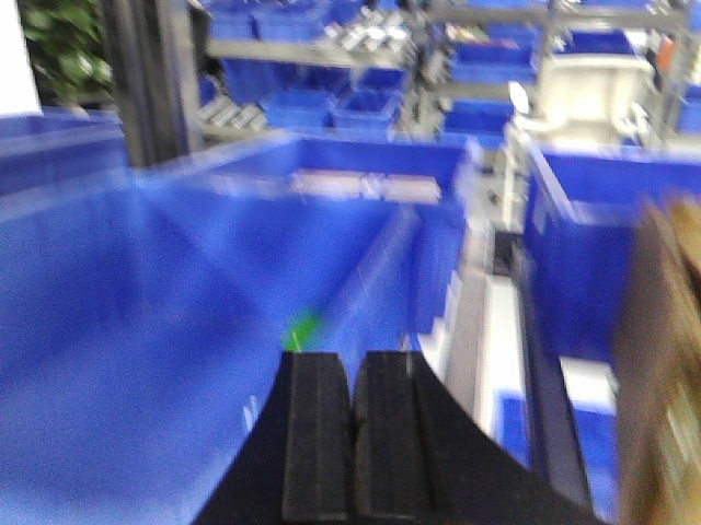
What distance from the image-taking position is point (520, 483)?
76mm

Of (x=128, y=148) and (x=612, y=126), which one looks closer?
(x=128, y=148)

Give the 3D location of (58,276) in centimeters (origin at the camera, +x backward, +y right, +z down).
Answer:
(-50.1, -26.7, 2.8)

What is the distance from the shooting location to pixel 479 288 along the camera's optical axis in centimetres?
68.0

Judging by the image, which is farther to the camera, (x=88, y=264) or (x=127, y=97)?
(x=127, y=97)

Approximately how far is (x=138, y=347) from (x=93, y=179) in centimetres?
40.1

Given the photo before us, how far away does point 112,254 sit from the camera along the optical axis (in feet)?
1.855

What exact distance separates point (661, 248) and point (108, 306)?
50.3cm

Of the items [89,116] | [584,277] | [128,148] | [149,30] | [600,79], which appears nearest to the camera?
[584,277]

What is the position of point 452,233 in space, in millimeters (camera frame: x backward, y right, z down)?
(-554, 104, -12)

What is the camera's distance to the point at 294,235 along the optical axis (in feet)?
1.844

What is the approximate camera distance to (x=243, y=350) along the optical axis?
541 mm

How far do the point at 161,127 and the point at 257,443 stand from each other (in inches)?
32.68

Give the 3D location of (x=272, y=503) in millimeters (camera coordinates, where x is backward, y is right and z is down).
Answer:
(-76, -11, 36)

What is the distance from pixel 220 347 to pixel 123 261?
0.145m

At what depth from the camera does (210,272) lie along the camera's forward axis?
598mm

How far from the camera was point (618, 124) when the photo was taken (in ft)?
6.881

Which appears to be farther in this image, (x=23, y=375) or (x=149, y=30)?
(x=149, y=30)

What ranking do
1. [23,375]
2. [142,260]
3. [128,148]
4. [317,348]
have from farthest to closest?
[128,148], [142,260], [23,375], [317,348]

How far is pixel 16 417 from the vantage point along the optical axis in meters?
0.441

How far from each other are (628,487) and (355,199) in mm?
343

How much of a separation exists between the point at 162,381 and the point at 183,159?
47.1cm

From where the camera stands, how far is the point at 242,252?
58.1 centimetres
